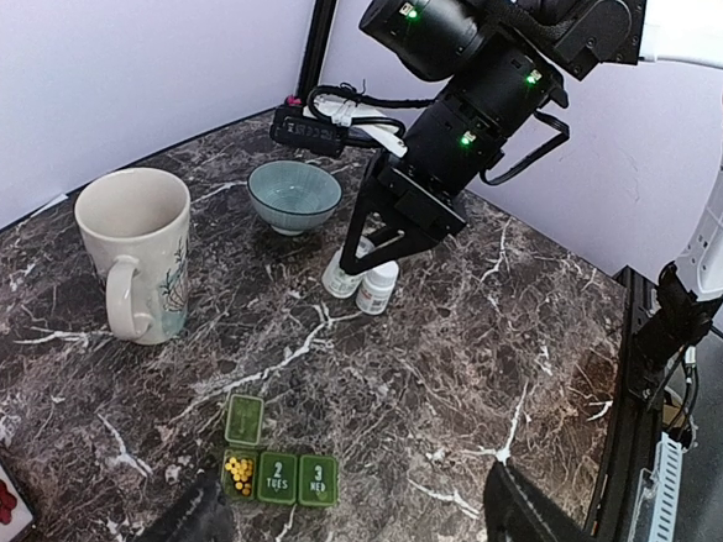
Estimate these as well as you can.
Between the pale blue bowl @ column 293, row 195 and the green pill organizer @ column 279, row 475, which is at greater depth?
It's the pale blue bowl.

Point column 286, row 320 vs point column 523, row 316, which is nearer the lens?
Point column 286, row 320 is closer.

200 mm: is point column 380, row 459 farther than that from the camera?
yes

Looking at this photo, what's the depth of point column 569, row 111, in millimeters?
Looks like 608 mm.

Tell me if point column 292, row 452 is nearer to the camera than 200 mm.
no

